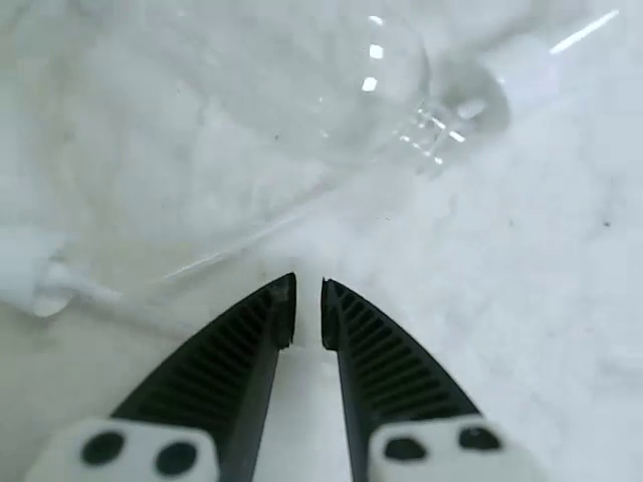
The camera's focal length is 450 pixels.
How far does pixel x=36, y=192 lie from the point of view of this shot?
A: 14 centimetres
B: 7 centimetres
A
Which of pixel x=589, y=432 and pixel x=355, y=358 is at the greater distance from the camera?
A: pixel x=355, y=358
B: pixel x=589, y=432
B
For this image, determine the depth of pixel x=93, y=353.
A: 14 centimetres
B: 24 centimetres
A
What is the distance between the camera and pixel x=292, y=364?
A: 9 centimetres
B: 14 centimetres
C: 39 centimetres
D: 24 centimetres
B
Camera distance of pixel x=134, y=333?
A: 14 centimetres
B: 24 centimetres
A
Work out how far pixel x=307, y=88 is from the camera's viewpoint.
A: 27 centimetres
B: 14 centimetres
B
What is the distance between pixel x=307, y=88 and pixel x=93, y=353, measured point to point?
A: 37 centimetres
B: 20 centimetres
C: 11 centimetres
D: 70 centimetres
C
